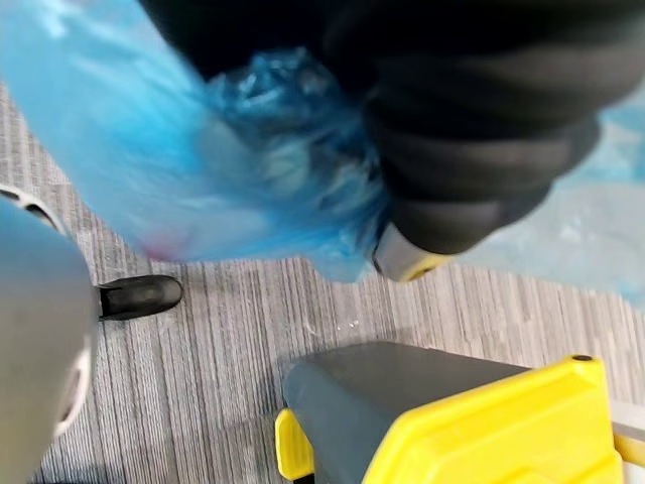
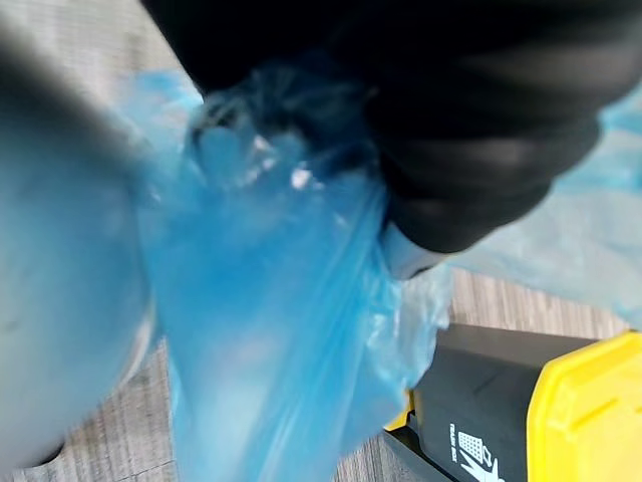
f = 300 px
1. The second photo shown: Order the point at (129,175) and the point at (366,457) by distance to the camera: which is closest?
The point at (129,175)
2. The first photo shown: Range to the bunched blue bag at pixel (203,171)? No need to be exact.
~8 centimeters
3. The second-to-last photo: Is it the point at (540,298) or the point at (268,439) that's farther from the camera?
The point at (540,298)
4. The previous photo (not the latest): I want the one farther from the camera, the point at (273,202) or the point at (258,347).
The point at (258,347)
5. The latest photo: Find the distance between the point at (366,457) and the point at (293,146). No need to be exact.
~77 centimeters
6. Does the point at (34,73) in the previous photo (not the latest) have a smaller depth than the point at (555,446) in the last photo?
Yes
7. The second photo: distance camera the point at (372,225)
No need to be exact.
~8 centimeters
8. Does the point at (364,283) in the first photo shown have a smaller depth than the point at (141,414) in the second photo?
No
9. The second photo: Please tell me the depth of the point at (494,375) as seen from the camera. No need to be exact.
~41 centimeters
